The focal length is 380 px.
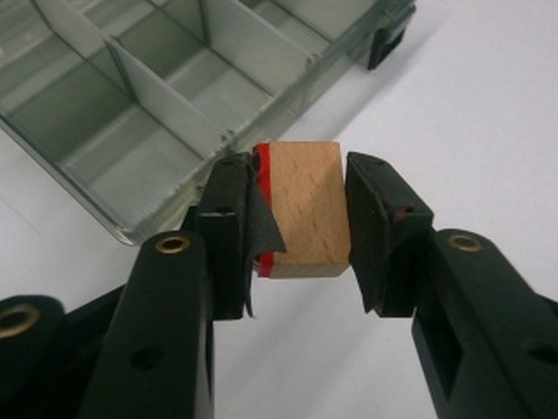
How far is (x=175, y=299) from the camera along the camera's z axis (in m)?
0.060

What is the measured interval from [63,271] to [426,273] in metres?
0.144

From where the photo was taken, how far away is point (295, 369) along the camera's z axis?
0.151m

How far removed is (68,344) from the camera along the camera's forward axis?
0.200 ft

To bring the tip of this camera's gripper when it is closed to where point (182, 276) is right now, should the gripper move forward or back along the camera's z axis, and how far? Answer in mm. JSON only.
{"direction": "back", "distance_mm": 42}

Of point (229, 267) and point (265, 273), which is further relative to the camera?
point (265, 273)

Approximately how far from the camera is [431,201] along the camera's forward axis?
18.1cm

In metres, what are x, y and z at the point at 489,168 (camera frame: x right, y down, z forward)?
(0.106, -0.021, 0.190)

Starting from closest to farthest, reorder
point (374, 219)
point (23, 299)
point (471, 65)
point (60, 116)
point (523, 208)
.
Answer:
1. point (23, 299)
2. point (374, 219)
3. point (60, 116)
4. point (523, 208)
5. point (471, 65)

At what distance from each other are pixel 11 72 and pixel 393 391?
8.99 inches

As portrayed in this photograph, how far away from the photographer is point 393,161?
0.613 ft

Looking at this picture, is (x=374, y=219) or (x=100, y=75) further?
(x=100, y=75)

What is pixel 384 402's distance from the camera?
15.0 centimetres

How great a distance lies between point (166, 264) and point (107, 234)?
0.356 feet

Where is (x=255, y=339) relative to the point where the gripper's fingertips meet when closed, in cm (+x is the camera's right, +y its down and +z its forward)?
(-1.4, 5.7, 4.6)

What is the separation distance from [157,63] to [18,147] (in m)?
0.075

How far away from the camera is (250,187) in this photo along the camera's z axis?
0.300 feet

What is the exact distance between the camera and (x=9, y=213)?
6.40 inches

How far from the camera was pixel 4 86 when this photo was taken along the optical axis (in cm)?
18.1

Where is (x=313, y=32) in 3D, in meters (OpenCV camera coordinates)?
(0.019, -0.097, 0.208)

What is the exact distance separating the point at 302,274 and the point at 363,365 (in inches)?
2.96

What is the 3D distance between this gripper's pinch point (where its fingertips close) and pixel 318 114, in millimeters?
96

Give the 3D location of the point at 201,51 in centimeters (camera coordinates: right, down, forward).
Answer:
(-4.0, -8.1, 19.5)

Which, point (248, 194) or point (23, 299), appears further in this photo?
point (248, 194)

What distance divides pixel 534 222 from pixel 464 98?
0.073 meters

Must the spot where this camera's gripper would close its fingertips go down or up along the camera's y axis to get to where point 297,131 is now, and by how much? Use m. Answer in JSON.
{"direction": "up", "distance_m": 0.034}

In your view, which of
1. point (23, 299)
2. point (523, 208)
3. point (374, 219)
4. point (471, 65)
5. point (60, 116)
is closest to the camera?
point (23, 299)
